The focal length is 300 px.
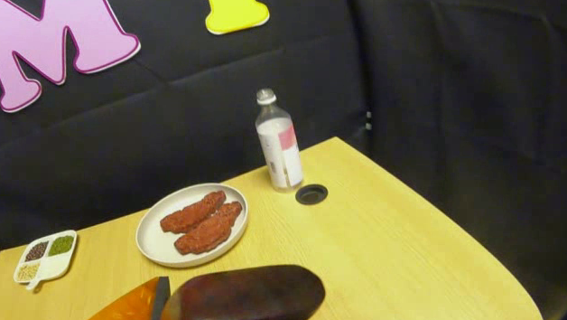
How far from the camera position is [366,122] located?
886 mm

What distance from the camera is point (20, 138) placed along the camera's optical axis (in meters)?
0.440

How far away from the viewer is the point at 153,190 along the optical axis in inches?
25.46

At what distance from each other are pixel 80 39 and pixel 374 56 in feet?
2.414

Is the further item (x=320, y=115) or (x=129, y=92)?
(x=320, y=115)

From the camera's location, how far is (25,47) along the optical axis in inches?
14.72

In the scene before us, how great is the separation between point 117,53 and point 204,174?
385 mm

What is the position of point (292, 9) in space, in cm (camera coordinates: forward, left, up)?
(63.1, -5.0, 41.2)

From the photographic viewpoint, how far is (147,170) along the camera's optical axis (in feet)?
2.033

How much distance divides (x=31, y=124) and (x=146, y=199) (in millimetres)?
352

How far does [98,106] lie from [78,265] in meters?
0.380

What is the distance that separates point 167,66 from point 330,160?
0.401 m

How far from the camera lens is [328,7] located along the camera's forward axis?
0.677 m

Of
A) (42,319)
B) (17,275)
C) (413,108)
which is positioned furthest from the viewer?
(413,108)

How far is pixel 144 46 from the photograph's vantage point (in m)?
0.507

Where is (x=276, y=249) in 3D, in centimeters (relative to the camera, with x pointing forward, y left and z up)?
(39.2, 0.3, -14.0)

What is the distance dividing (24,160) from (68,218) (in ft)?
0.683

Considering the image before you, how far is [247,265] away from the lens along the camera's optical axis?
0.373 m

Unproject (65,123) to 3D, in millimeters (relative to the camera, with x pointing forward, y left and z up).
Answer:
(485, 458, 90)

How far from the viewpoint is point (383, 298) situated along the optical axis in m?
0.283

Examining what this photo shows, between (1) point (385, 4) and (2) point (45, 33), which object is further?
(1) point (385, 4)

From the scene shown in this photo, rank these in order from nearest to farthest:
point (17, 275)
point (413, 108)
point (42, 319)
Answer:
point (42, 319) → point (17, 275) → point (413, 108)

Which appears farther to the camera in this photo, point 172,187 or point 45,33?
point 172,187
